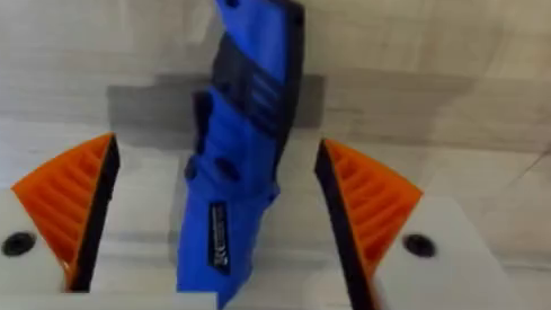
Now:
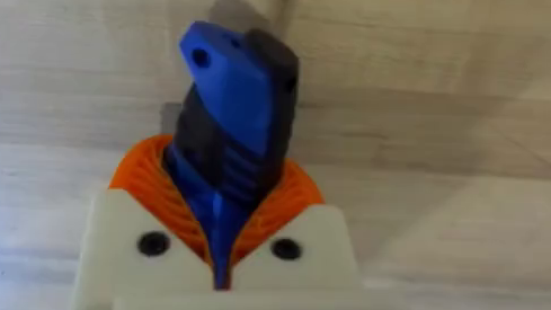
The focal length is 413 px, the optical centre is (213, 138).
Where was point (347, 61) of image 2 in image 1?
[327, 44]
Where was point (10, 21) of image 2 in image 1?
[46, 9]
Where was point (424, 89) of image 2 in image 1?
[390, 68]
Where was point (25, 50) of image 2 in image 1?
[56, 34]
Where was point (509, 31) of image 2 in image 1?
[453, 19]
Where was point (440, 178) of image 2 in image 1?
[407, 148]
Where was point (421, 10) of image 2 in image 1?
[384, 2]
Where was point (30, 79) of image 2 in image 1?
[58, 60]
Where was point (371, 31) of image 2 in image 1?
[345, 18]
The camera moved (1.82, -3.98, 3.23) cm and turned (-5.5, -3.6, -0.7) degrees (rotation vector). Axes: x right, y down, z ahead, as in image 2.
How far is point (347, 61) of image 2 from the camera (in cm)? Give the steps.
Match in image 1: (327, 44)
Lens distortion: small
Without the rotation = (327, 44) rotated by (5.5, 3.6, 0.7) degrees = (360, 1)
Disparity in y = 1 - 61 = -60 px
Pixels from centre = 1 - 138 = -137 px
Depth = (focal length × move down - pixels from centre × move ahead) / disparity = (413 × (-3.98) - (-137) × 3.23) / (-60) = (-1643.74 - (-442.51)) / (-60) = -1201.23 / (-60) = 20.0 cm
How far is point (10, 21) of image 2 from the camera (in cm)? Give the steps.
Match in image 1: (46, 9)
Lens distortion: small
Without the rotation = (46, 9) rotated by (5.5, 3.6, 0.7) degrees = (72, -34)
Disparity in x = 72 - 10 = 62 px
Pixels from centre = 72 - 213 = -141 px
Depth = (focal length × move right - pixels from centre × move ahead) / disparity = (413 × 1.82 - (-141) × 3.23) / 62 = (751.66 - (-455.43)) / 62 = 1207.09 / 62 = 19.5 cm
